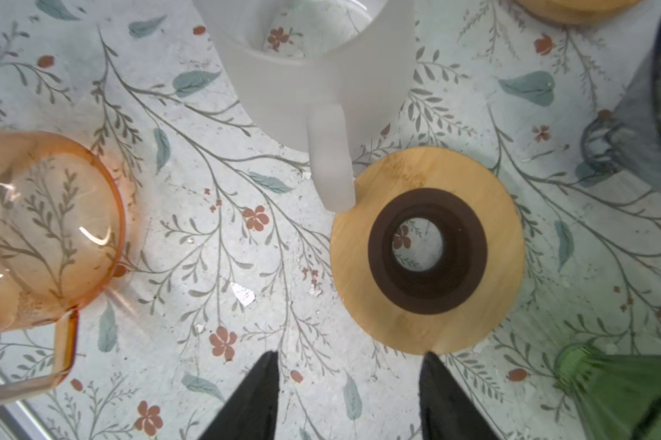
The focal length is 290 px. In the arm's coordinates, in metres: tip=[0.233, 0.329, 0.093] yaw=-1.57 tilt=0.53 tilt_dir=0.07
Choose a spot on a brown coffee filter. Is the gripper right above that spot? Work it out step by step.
Brown coffee filter: pixel (434, 310)
Spot straight below the gripper: (351, 313)
Gap right in the image ≈ 0.043 m
Gap up in the image ≈ 0.001 m
Image right, in the arm's axes = (cos(yaw), sin(yaw)) = (cos(-1.57), sin(-1.57)) = (0.001, -1.000)
Image up, in the arm's axes = (-sin(yaw), cos(yaw)) = (1.000, 0.001)
Move = gap right × image right + gap up × image up = 0.043 × (0.001, -1.000) + 0.001 × (1.000, 0.001) = (0.001, -0.043) m
Target = tip + move = (0.233, 0.329) + (0.001, -0.043) = (0.234, 0.286) m
Distance to move = √(0.001² + (-0.043)²) = 0.043 m
Lined up (within 0.02 m)? 0.043 ≥ 0.02, so no
